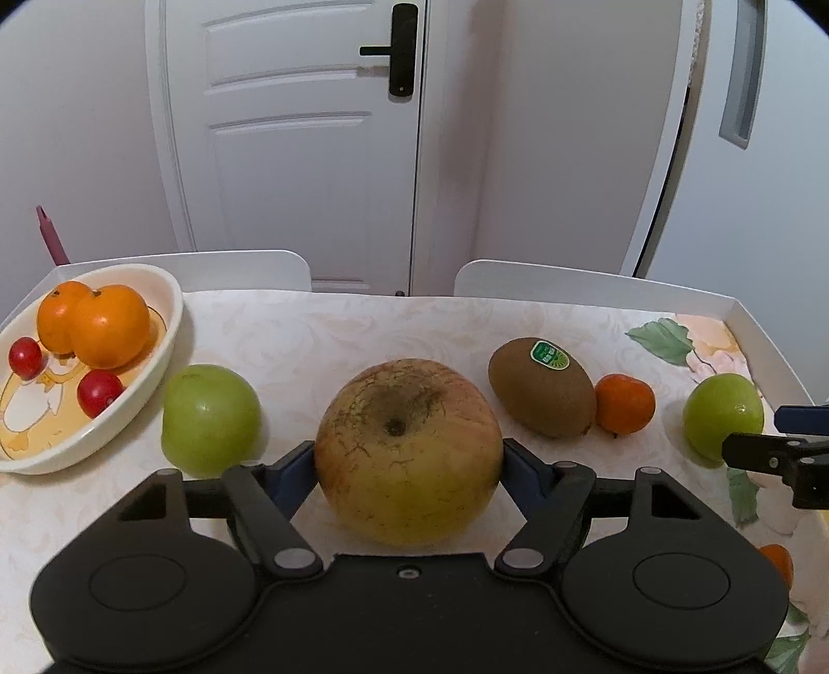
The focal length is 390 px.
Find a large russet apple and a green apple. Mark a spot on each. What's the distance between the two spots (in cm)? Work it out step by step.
Large russet apple: at (410, 445), depth: about 11.7 cm
Green apple: at (211, 422), depth: about 14.6 cm
Difference across the image: about 8.3 cm
Depth difference = 14.6 - 11.7 = 2.9 cm
Total distance = sqrt(difference across the image^2 + depth difference^2) = sqrt(8.3^2 + 2.9^2) = 8.8 cm
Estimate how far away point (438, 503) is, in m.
0.114
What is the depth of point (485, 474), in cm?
12.0
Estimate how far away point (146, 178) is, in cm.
88.6
